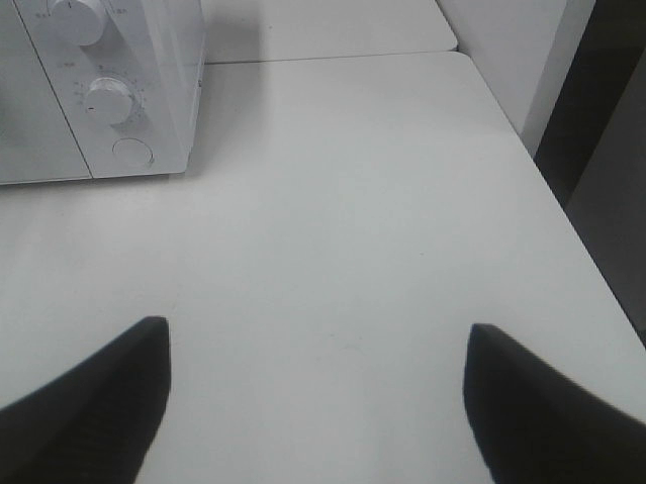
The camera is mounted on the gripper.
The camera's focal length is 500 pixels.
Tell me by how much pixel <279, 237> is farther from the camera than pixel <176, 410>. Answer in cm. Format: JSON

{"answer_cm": 10.5}

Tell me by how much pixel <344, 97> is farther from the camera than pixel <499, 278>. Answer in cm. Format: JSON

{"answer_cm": 18.4}

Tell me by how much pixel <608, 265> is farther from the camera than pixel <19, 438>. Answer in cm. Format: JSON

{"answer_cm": 117.4}

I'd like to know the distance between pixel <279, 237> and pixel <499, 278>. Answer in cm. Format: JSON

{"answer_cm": 19.6}

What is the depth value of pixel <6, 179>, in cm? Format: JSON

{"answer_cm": 48.8}

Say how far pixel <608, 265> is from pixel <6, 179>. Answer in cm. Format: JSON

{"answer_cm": 125.4}

